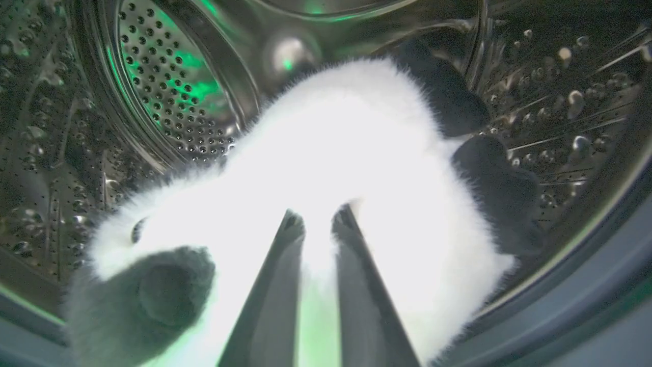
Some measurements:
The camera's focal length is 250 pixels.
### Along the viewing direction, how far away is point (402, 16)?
32.2 centimetres.

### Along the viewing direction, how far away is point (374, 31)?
33.0 centimetres.

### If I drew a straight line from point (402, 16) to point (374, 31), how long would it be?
4.1 centimetres.

